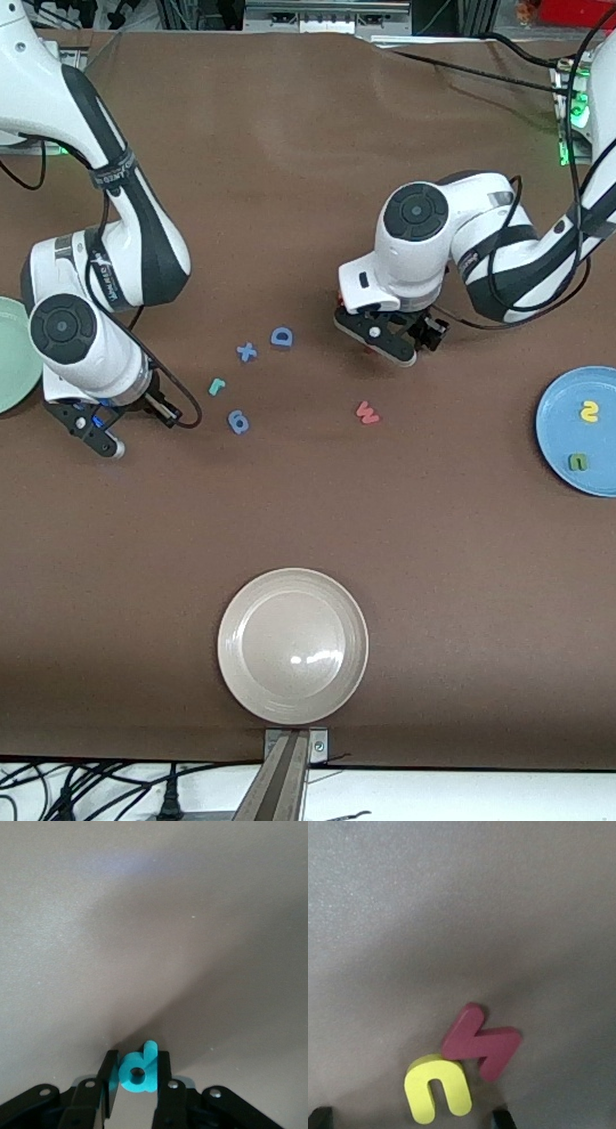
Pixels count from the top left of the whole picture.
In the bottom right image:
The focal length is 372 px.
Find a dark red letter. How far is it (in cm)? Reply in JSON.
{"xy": [482, 1045], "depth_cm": 13.5}
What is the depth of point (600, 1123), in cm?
14.7
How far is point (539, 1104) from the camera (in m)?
0.146
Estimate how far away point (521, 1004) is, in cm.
13.9
